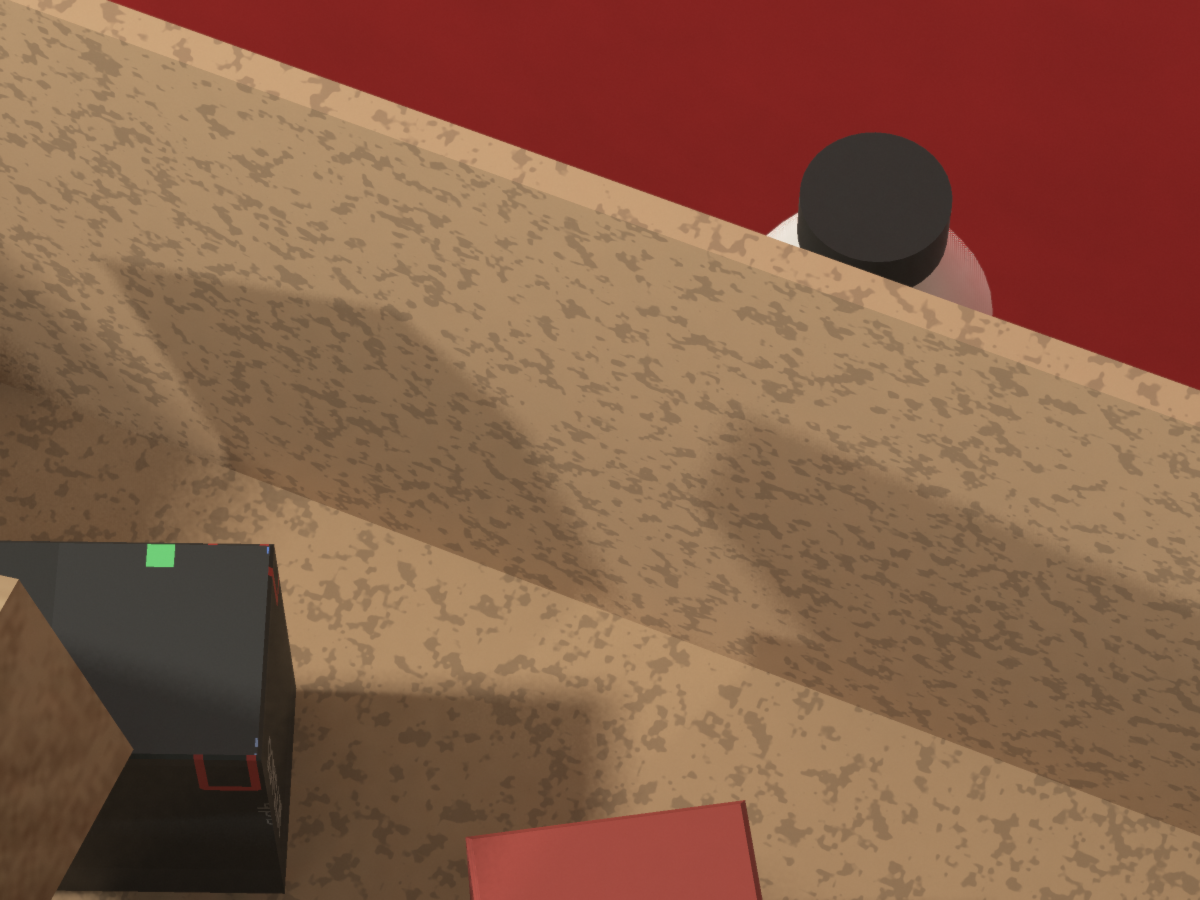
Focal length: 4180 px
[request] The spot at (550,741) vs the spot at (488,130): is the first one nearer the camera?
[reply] yes
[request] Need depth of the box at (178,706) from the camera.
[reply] 33.1 inches
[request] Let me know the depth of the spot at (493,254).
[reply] 32.0 inches
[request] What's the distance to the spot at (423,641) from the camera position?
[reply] 36.4 inches
